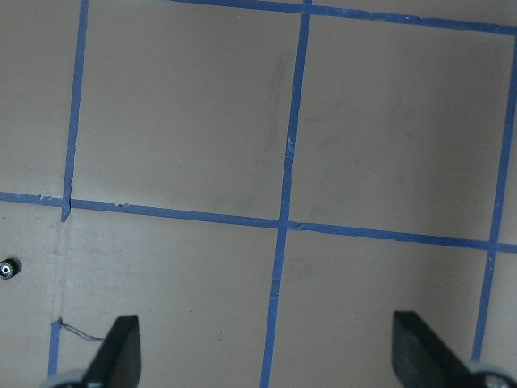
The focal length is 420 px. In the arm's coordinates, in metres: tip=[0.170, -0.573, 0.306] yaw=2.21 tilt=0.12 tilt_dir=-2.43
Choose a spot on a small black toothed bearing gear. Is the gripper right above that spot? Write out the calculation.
Small black toothed bearing gear: pixel (9, 267)
Where the gripper would land: (247, 227)
Error right in the image ≈ -0.270 m
Error up in the image ≈ -0.038 m
Image right, in the arm's axes = (cos(yaw), sin(yaw)) = (cos(2.21), sin(2.21)) = (-0.597, 0.803)
Image up, in the arm's axes = (-sin(yaw), cos(yaw)) = (-0.803, -0.597)
Move = error right × image right + error up × image up = -0.270 × (-0.597, 0.803) + (-0.038) × (-0.803, -0.597) = (0.192, -0.194) m
New position = tip + move = (0.170, -0.573) + (0.192, -0.194) = (0.362, -0.767) m
Length of the move = √(0.192² + (-0.194)²) = 0.273 m
Lined up (within 0.02 m)? 0.273 ≥ 0.02, so no
